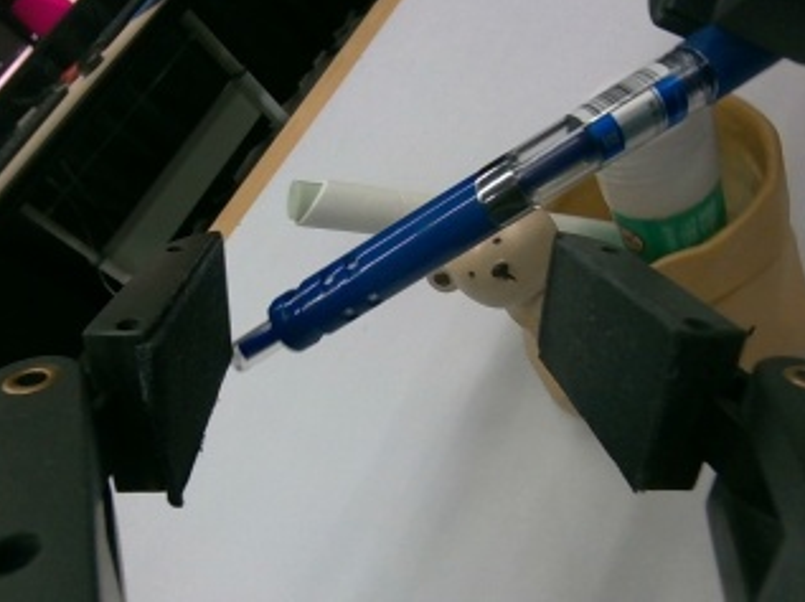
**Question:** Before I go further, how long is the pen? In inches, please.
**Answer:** 4.0 in

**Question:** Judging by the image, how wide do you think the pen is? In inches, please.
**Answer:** 0.4 in

